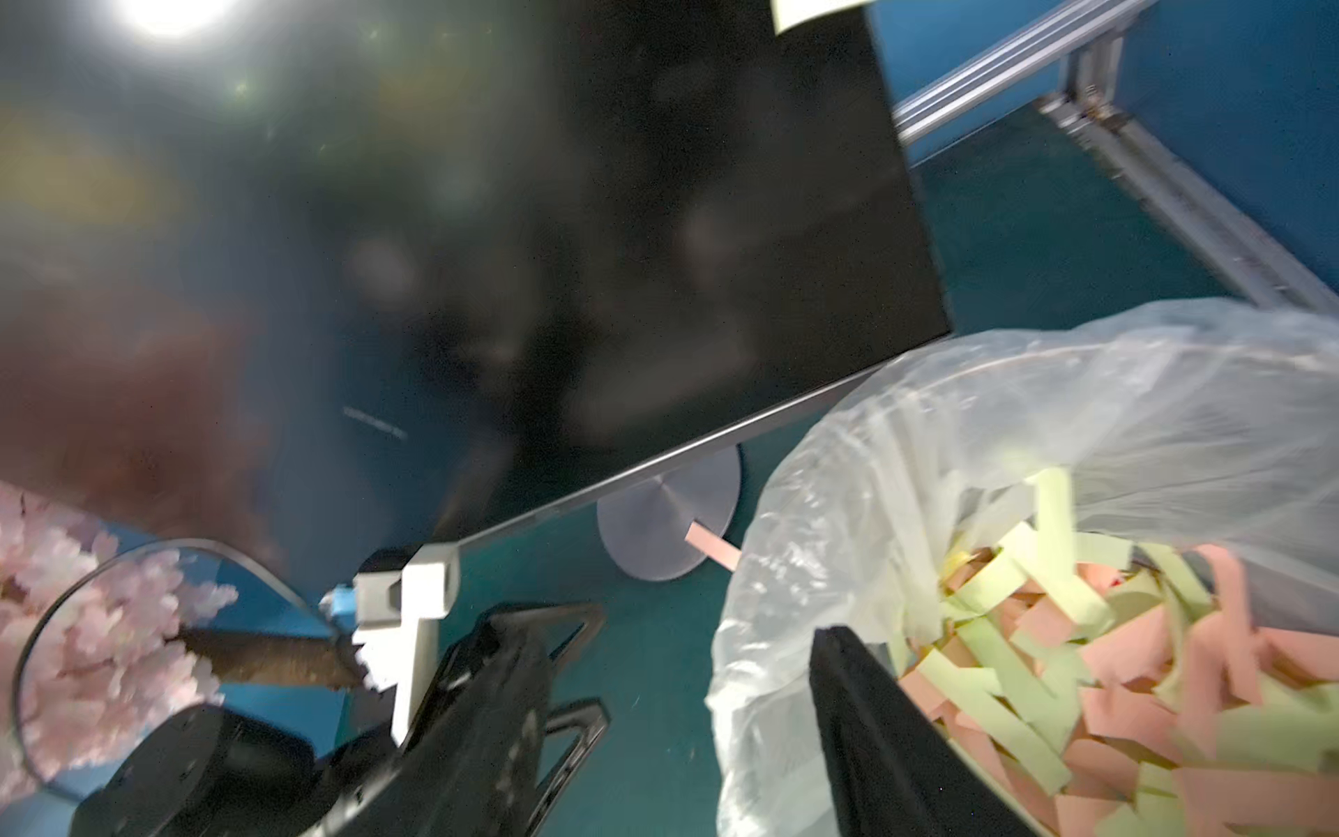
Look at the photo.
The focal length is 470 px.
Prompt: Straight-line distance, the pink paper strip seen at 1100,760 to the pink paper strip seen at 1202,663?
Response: 2.6 inches

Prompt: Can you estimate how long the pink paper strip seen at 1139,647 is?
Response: 1.7 inches

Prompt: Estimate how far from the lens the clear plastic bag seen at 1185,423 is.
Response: 6.6 inches

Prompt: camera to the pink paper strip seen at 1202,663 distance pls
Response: 9.0 inches

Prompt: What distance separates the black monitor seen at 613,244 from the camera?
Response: 8.5 inches

